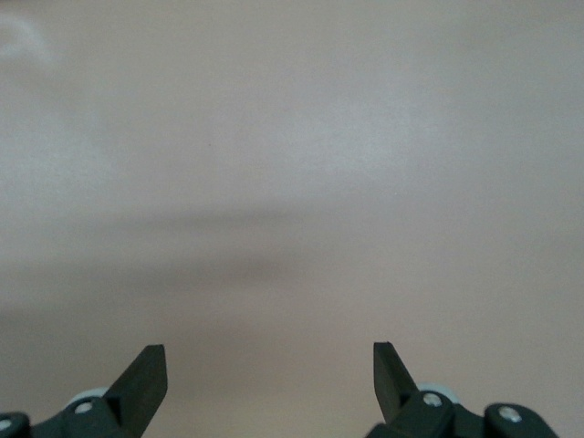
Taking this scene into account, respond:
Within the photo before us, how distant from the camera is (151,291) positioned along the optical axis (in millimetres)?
644

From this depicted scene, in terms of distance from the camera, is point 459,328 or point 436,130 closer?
point 436,130

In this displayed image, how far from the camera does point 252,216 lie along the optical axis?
62.1 cm

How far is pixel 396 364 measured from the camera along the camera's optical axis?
12.8 centimetres

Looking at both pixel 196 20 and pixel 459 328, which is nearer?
pixel 196 20

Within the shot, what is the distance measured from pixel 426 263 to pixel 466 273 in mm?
75

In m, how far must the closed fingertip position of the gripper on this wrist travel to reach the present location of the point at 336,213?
0.467

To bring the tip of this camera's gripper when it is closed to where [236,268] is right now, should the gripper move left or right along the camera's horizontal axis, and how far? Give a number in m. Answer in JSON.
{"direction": "left", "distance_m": 0.092}

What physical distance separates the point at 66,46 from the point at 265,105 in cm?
34.9

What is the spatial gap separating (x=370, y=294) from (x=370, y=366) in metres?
0.140

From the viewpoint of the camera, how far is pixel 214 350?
0.657 m

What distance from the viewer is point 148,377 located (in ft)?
0.436

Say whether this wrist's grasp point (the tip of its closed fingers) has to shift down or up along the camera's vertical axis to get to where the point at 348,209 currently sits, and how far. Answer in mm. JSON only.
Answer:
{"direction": "up", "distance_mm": 79}

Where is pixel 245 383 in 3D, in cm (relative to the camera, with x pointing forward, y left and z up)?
(66.4, 9.3, -30.9)

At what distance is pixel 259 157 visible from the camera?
1.992ft

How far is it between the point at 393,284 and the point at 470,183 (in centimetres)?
21.9

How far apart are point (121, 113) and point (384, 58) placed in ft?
1.489

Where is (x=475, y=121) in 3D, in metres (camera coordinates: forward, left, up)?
(0.591, -0.306, 0.166)

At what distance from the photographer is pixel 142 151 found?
0.610 m

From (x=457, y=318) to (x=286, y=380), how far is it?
33.7 cm

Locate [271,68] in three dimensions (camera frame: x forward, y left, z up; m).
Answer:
(0.587, 0.038, 0.253)

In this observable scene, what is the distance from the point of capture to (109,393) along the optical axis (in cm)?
11.4

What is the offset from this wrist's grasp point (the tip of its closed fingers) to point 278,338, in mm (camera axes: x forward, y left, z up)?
(487, 18, -159)

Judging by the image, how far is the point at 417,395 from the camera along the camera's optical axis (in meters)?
0.107
